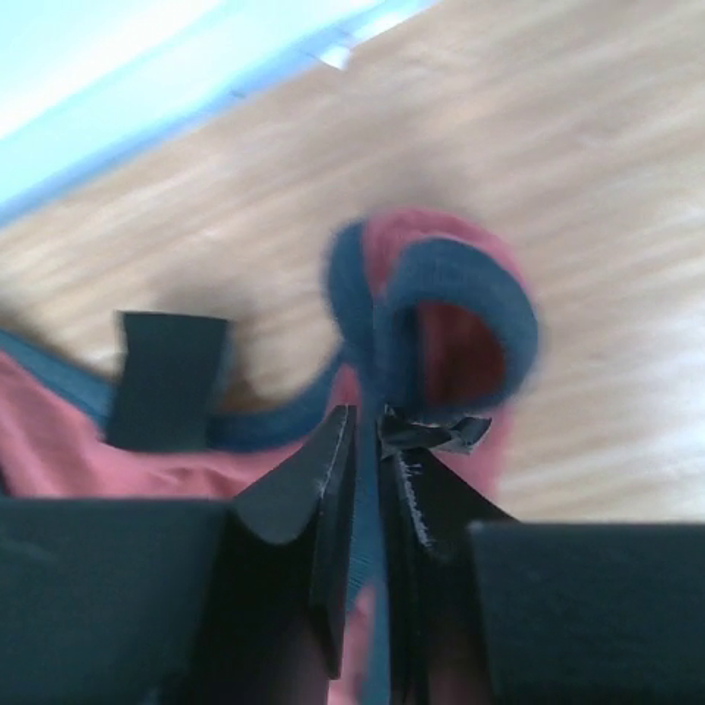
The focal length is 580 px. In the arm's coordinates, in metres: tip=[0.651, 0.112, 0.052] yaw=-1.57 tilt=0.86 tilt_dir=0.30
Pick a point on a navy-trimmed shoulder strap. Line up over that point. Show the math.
Navy-trimmed shoulder strap: at (409, 316)
Spot straight below the gripper: (395, 405)
Offset right in the picture ≈ 0.010 m
Offset up in the picture ≈ 0.027 m
Picture right, in the arm's axes = (cos(yaw), sin(yaw)) = (cos(-1.57), sin(-1.57)) = (0.001, -1.000)
Picture up, in the arm's axes = (-sin(yaw), cos(yaw)) = (1.000, 0.001)
Move = offset right × picture right + offset up × picture up = 0.010 × (0.001, -1.000) + 0.027 × (1.000, 0.001) = (0.027, -0.010) m
Goal = tip + move = (0.651, 0.112) + (0.027, -0.010) = (0.678, 0.102) m
Distance to move = √(0.027² + (-0.010)²) = 0.029 m
Lined up before the move (within 0.02 m)? 0.029 ≥ 0.02, so no
